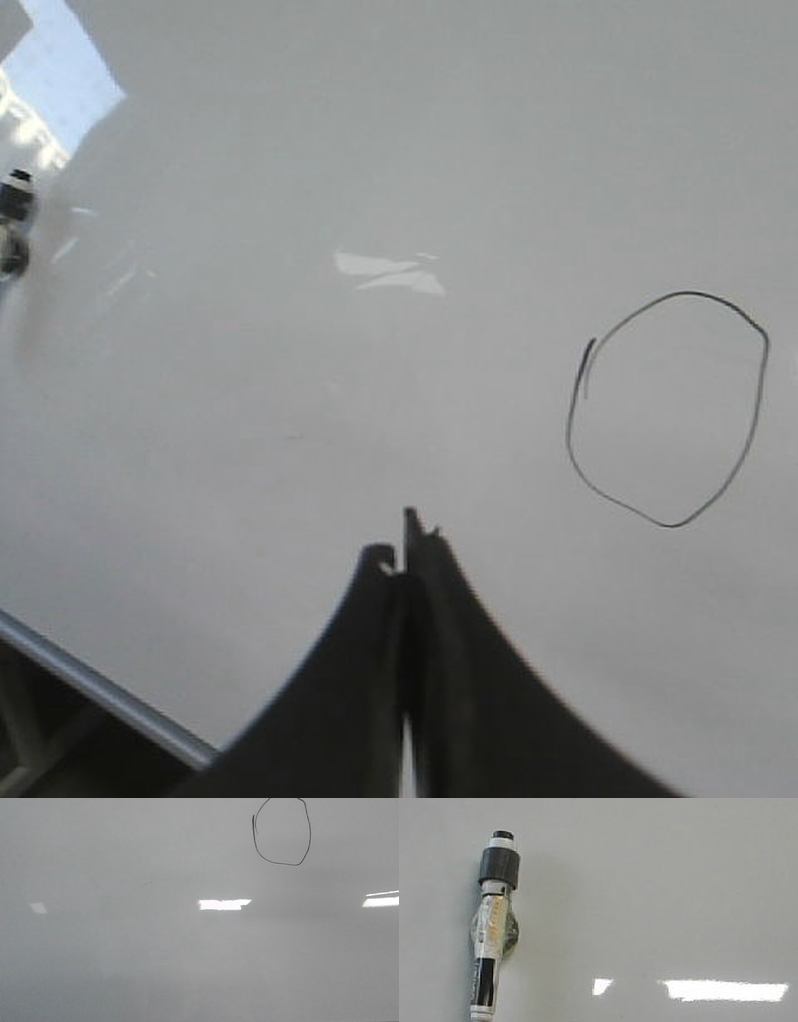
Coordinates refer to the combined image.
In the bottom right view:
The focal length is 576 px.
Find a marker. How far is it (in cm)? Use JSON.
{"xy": [492, 943], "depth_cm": 34.5}
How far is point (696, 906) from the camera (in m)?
0.375
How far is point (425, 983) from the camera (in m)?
0.365
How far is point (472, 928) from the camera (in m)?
0.368
